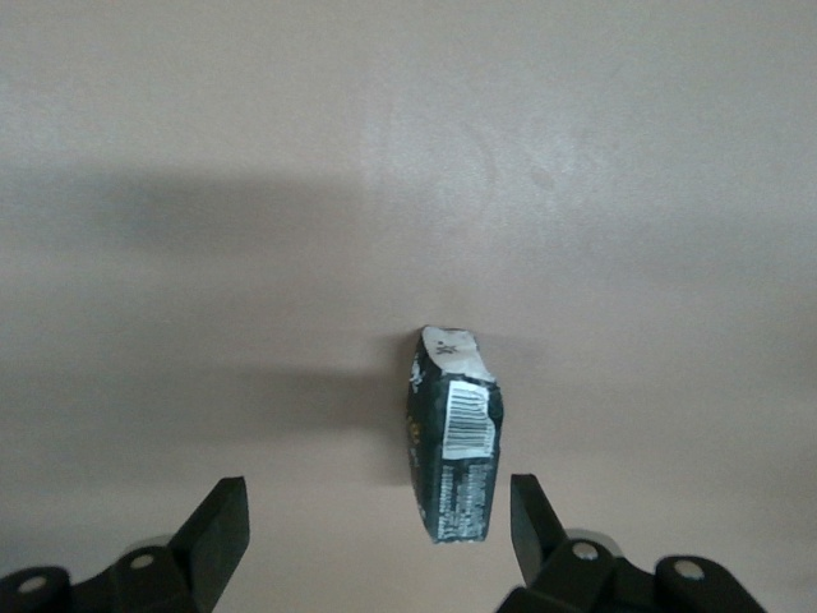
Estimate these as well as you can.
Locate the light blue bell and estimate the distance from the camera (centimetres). I don't see any light blue bell in this image.
